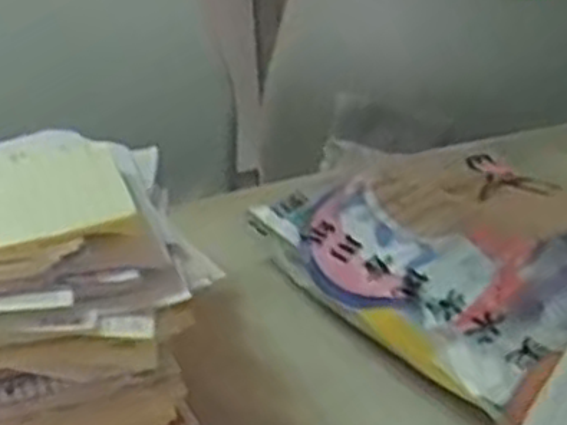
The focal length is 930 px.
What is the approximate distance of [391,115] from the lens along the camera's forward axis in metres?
1.432

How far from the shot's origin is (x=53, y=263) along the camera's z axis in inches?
21.59

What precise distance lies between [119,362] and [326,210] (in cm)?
27.7

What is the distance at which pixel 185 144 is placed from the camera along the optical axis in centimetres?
155.3

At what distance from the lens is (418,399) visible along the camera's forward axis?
67.5 centimetres

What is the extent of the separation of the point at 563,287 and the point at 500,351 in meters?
0.060

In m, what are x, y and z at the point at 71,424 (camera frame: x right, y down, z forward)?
(-0.139, 0.139, 0.591)

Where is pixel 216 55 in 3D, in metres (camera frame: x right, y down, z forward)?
(-0.106, -0.242, 1.439)

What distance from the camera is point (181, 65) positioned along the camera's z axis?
4.905 ft

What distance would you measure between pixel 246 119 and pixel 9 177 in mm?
842

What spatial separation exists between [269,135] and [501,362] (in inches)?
30.19

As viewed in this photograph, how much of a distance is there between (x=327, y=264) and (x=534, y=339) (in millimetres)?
190

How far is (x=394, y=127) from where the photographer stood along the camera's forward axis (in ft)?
4.732

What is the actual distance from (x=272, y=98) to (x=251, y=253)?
44.4 cm

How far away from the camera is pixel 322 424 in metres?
0.641

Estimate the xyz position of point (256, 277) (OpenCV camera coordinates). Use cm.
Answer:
(-2.6, 6.0, 85.3)

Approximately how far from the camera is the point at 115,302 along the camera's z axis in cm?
56.1

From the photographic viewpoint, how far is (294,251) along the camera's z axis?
768 millimetres
